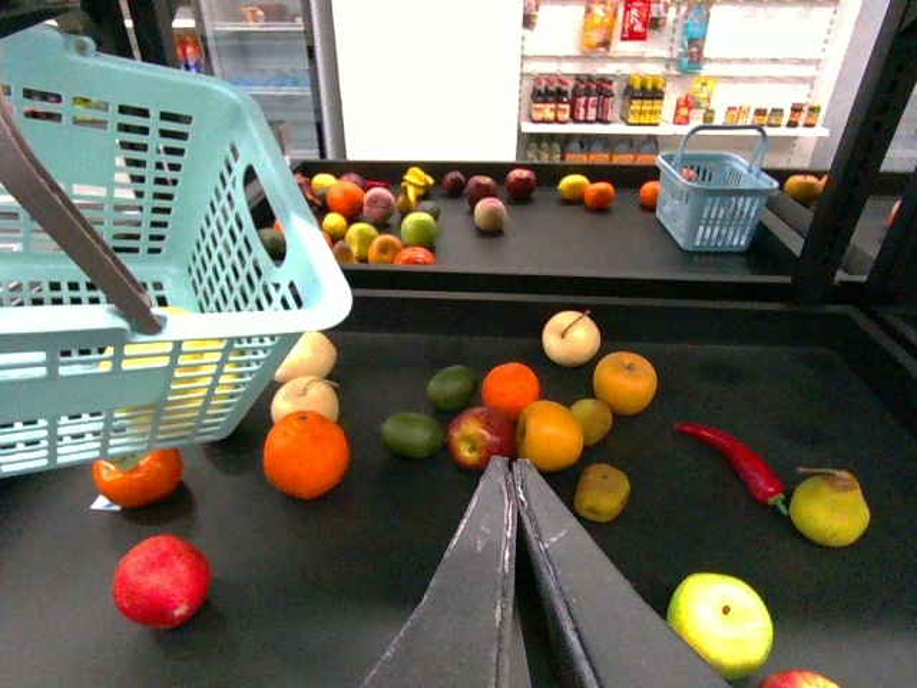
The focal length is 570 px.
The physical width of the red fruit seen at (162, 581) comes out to 0.081 meters.
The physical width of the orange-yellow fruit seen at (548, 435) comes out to 0.081 meters.
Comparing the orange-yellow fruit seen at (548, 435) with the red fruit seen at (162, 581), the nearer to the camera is the red fruit.
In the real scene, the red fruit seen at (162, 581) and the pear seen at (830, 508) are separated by 0.659 meters, point to point.
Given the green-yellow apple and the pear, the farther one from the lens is the pear.
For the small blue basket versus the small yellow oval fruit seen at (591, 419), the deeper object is the small blue basket.
